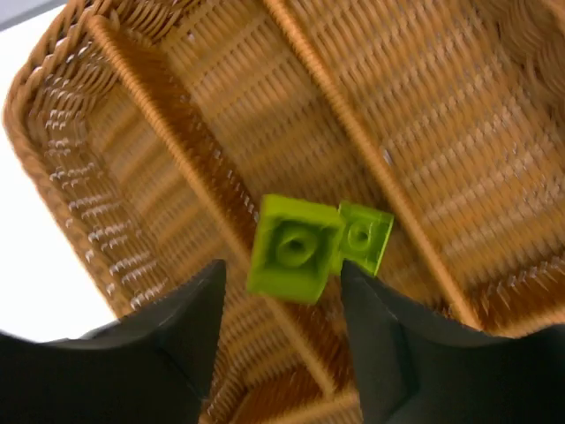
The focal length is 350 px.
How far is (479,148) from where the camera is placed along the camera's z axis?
0.20 meters

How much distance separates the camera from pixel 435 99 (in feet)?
0.65

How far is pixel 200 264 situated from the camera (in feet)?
0.86

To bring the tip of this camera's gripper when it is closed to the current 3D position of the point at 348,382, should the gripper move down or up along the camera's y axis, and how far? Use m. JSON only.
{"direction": "down", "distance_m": 0.072}

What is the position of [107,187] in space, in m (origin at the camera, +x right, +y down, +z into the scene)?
(-0.137, -0.022, 0.261)

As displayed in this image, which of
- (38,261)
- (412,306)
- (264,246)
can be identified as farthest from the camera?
(38,261)

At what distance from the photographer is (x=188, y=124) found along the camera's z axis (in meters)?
0.22

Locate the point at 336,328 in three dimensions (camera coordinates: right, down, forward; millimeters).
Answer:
(33, 78, 241)

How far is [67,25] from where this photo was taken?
0.659 feet

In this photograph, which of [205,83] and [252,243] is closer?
[252,243]

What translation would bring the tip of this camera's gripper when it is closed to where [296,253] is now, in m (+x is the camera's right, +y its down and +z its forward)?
(0.007, -0.002, 0.031)

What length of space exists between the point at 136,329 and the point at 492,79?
209 millimetres

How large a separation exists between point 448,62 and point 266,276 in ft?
0.51

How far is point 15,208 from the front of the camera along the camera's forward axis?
1.057ft

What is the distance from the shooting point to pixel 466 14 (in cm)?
18.6

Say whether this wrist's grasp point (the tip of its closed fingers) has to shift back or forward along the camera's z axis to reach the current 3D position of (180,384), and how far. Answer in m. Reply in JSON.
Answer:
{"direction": "back", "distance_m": 0.062}

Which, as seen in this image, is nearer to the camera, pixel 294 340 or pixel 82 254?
pixel 294 340

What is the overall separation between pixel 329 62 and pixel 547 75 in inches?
4.46

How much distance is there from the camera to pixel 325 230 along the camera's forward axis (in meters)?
0.18

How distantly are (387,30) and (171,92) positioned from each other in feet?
0.45

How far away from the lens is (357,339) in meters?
0.12

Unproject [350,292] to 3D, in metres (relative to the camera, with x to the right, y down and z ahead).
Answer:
(0.023, 0.028, 0.129)

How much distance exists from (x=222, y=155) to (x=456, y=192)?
150 mm

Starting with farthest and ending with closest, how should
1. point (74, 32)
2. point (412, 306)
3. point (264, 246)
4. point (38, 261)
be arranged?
point (38, 261)
point (74, 32)
point (264, 246)
point (412, 306)

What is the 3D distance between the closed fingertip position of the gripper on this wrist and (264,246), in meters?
0.03

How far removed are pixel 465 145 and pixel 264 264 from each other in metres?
0.13

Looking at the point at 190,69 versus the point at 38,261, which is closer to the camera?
the point at 190,69
